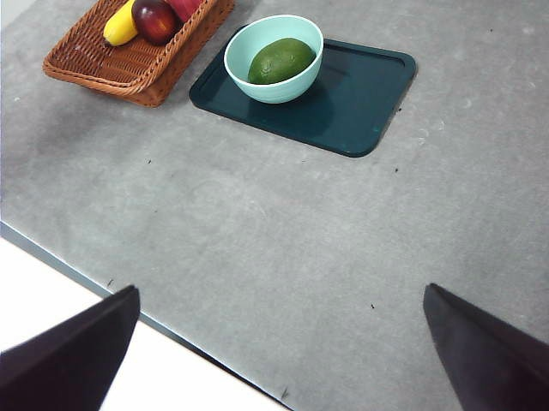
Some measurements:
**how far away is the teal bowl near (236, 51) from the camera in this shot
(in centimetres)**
48.3

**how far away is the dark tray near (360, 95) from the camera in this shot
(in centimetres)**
47.3

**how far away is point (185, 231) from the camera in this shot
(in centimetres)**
43.0

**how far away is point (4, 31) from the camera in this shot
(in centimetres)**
71.8

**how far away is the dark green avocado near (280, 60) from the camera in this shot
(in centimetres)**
46.2

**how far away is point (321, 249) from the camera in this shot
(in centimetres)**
39.0

